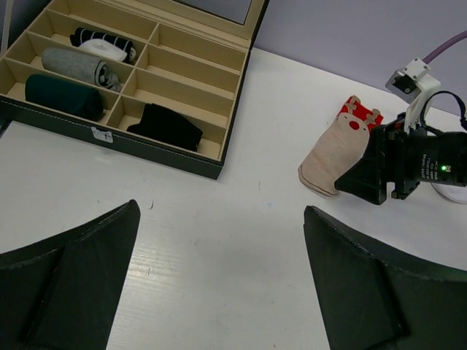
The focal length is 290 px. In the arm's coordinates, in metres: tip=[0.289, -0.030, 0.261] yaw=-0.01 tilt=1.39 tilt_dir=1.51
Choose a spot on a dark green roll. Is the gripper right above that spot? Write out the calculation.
Dark green roll: at (75, 98)
Going straight down, the gripper lands at: (175, 281)
Error right in the image ≈ -0.163 m
Error up in the image ≈ 0.215 m
Image right, in the arm's axes = (cos(yaw), sin(yaw)) = (cos(-0.01), sin(-0.01)) = (1.000, -0.010)
Image up, in the arm's axes = (-sin(yaw), cos(yaw)) = (0.010, 1.000)
Move = error right · image right + error up · image up = -0.163 · (1.000, -0.010) + 0.215 · (0.010, 1.000) = (-0.161, 0.217) m
New position = tip + move = (0.289, -0.030) + (-0.161, 0.217) = (0.128, 0.187) m
Distance to move = √((-0.161)² + 0.217²) = 0.270 m
Lined up (within 0.02 m)? 0.270 ≥ 0.02, so no
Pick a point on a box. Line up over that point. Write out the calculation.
Box: at (188, 68)
Going straight down, the gripper lands at: (175, 281)
Error right in the image ≈ -0.019 m (measured parallel to the ground, though from here the point appears right of the landing spot)
Error up in the image ≈ 0.346 m
Image right, in the arm's axes = (cos(yaw), sin(yaw)) = (cos(-0.01), sin(-0.01)) = (1.000, -0.010)
Image up, in the arm's axes = (-sin(yaw), cos(yaw)) = (0.010, 1.000)
Move = error right · image right + error up · image up = -0.019 · (1.000, -0.010) + 0.346 · (0.010, 1.000) = (-0.016, 0.346) m
New position = tip + move = (0.289, -0.030) + (-0.016, 0.346) = (0.273, 0.316) m
Distance to move = √((-0.016)² + 0.346²) = 0.346 m
Lined up already (within 0.02 m)? 0.346 ≥ 0.02, so no
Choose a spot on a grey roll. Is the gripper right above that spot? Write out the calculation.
Grey roll: at (78, 65)
Going straight down, the gripper lands at: (175, 281)
Error right in the image ≈ -0.173 m
Error up in the image ≈ 0.271 m
Image right, in the arm's axes = (cos(yaw), sin(yaw)) = (cos(-0.01), sin(-0.01)) = (1.000, -0.010)
Image up, in the arm's axes = (-sin(yaw), cos(yaw)) = (0.010, 1.000)
Move = error right · image right + error up · image up = -0.173 · (1.000, -0.010) + 0.271 · (0.010, 1.000) = (-0.170, 0.273) m
New position = tip + move = (0.289, -0.030) + (-0.170, 0.273) = (0.119, 0.243) m
Distance to move = √((-0.170)² + 0.273²) = 0.322 m
Lined up (within 0.02 m)? 0.322 ≥ 0.02, so no
